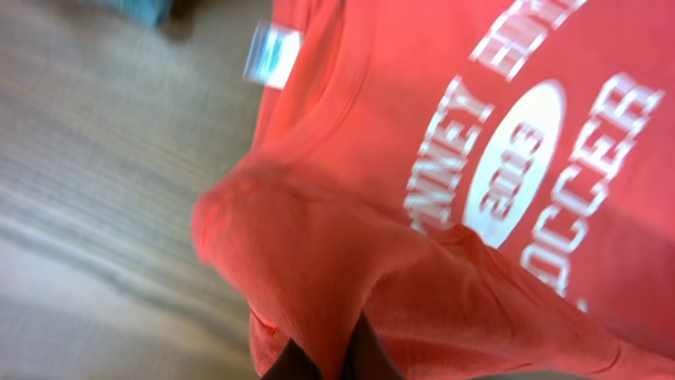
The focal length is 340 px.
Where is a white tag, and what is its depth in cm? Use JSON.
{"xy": [277, 41], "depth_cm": 23.8}
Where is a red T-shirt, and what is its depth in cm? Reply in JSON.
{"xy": [469, 114], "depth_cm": 26.5}
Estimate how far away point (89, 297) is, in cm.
25.5
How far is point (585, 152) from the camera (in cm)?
28.5
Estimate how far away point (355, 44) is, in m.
0.243
